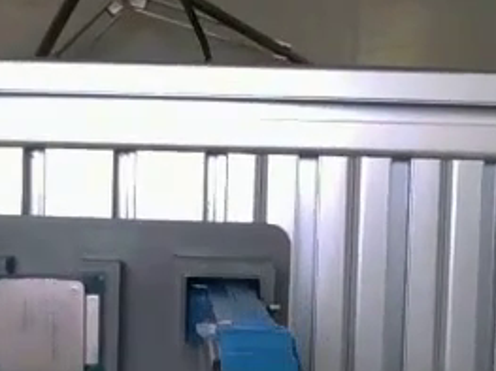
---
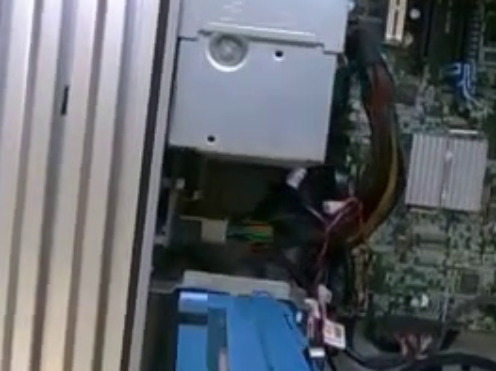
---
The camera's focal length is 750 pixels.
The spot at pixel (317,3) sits thirty-one centimetres from the camera.
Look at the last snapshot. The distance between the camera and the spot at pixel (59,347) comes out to forty-seven centimetres.
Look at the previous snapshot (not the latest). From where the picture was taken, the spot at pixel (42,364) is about thirty centimetres away.
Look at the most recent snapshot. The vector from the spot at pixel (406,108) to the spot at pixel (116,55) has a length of eighteen centimetres.
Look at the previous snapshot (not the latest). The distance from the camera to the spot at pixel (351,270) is thirty-three centimetres.
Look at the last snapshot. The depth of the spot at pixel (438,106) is forty-six centimetres.
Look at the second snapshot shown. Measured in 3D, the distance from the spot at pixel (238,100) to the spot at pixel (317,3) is five centimetres.
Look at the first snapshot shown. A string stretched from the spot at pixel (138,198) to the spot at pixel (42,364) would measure eight centimetres.
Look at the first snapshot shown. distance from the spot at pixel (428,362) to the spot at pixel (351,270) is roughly five centimetres
